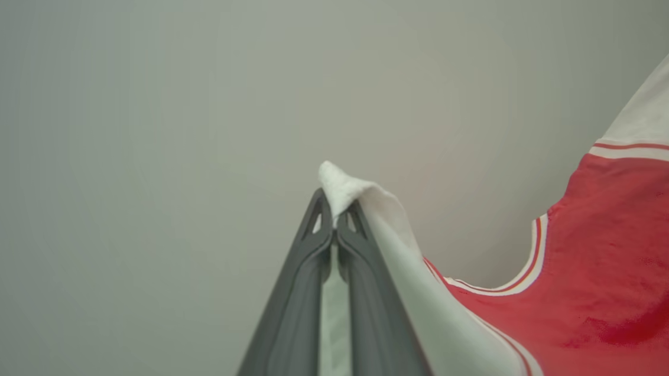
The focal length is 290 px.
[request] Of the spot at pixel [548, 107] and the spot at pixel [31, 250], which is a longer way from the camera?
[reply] Farther: the spot at pixel [548, 107]
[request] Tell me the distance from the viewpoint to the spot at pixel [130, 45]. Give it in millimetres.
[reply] 247 millimeters, roughly.
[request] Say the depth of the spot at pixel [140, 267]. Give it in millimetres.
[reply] That's 269 millimeters.
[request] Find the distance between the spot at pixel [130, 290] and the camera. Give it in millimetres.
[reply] About 270 millimeters from the camera.
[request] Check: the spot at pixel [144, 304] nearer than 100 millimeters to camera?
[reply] No.
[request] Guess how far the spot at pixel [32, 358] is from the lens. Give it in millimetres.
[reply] I'd say 259 millimeters.
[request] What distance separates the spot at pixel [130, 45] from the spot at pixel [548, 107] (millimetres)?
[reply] Approximately 478 millimeters.
